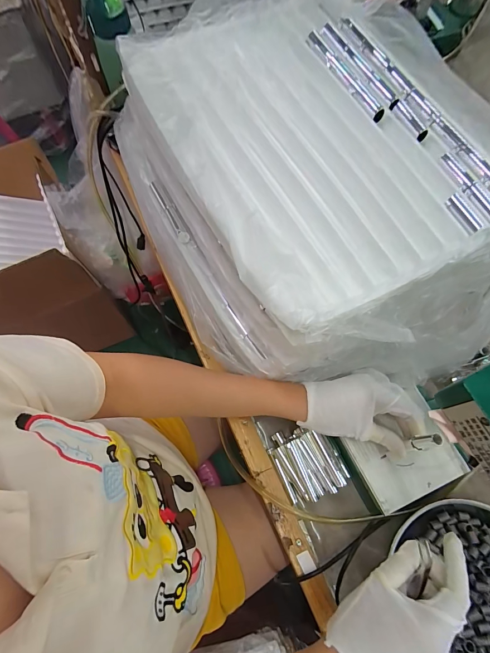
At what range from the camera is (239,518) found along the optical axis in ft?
1.48

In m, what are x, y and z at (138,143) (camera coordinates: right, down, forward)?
(-0.154, -0.242, 0.509)

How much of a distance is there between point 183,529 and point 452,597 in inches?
11.26

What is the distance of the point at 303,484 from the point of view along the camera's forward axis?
36.1 cm

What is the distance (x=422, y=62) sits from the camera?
0.46 metres

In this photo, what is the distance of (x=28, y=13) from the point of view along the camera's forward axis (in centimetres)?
129.6

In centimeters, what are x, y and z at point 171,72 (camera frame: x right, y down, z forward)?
(-8.7, -28.1, 43.7)

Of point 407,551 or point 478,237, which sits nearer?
point 407,551

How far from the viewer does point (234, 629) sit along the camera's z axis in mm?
438

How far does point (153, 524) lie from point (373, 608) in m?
0.24

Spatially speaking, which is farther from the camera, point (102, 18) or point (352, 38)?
point (102, 18)

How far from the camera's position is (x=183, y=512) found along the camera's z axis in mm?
371

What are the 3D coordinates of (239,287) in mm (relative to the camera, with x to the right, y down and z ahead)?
(-7, -34, 385)

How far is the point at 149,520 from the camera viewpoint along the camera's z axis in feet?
1.03

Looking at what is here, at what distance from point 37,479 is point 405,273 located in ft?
1.14

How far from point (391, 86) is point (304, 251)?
26.6cm

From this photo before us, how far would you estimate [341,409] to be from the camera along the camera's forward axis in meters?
0.33

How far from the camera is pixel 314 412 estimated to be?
33.7 centimetres

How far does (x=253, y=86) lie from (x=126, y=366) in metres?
0.37

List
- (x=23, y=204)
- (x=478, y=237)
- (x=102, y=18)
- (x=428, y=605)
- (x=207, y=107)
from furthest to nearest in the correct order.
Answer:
1. (x=23, y=204)
2. (x=102, y=18)
3. (x=207, y=107)
4. (x=478, y=237)
5. (x=428, y=605)

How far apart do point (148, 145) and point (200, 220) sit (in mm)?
148

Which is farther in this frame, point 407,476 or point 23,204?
point 23,204

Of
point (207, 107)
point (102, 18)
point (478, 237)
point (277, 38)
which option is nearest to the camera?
point (478, 237)
